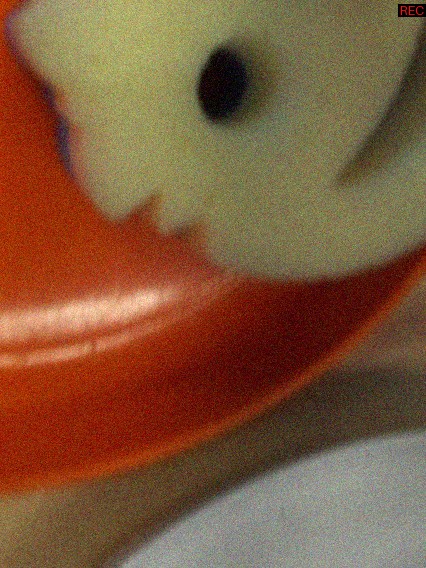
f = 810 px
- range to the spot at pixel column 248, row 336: 20 cm.
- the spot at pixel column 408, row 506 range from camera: 23 cm.
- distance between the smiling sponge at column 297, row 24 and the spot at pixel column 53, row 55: 5 cm.
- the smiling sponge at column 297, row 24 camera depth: 15 cm.
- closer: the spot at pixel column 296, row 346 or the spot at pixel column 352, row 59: The spot at pixel column 352, row 59.
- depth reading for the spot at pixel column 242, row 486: 19 cm.
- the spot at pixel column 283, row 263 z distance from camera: 17 cm.
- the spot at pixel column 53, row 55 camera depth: 14 cm.
